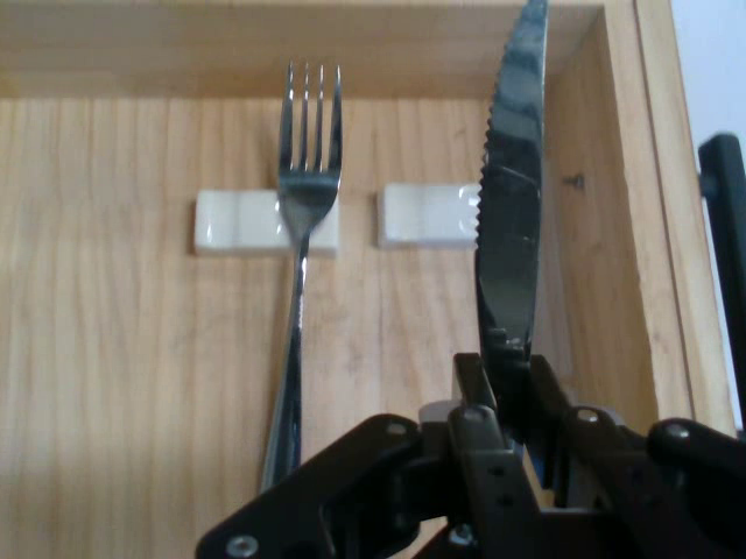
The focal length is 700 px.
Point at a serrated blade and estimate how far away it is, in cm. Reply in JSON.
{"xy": [514, 148], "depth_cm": 16.9}
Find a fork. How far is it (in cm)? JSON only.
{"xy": [307, 191], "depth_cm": 35.5}
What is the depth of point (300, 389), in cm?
35.2
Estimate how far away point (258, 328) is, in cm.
36.1
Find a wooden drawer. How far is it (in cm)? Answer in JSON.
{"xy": [141, 346], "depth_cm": 35.6}
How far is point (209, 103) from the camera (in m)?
0.388
